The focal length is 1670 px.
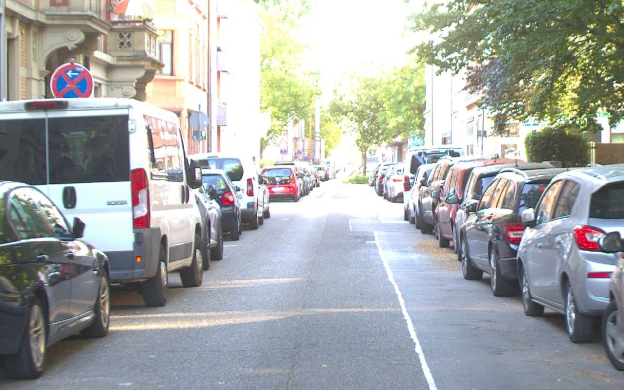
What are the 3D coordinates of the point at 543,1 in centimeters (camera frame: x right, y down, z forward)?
(491, -407, 3525)

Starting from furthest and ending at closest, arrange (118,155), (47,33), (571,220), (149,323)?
1. (47,33)
2. (118,155)
3. (149,323)
4. (571,220)

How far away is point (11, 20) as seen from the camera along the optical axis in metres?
30.9

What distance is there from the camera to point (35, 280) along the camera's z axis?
36.8 feet

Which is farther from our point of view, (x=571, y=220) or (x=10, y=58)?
(x=10, y=58)

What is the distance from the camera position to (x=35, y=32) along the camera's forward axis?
1320 inches

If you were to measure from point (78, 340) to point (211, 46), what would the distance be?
59478 millimetres

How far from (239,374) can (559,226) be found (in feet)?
14.6

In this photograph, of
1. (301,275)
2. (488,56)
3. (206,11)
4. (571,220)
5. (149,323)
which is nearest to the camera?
(571,220)

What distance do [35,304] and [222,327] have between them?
13.4 ft

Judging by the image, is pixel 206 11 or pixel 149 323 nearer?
pixel 149 323

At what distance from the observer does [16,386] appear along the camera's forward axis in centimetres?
1158

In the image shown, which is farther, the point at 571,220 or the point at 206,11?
the point at 206,11

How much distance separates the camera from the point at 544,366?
40.7ft

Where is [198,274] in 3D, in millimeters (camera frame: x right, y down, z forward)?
(-1393, 978, 20592)

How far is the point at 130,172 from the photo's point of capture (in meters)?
16.9

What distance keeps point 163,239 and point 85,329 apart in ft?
10.9

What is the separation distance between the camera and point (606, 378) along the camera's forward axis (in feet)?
38.6

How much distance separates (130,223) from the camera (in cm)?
1693

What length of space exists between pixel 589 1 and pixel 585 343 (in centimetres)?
2142

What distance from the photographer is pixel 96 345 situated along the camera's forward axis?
45.4ft

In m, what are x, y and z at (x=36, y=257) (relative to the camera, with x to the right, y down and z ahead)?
(-1.85, 0.42, 11.31)

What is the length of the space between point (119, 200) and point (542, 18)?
2084cm
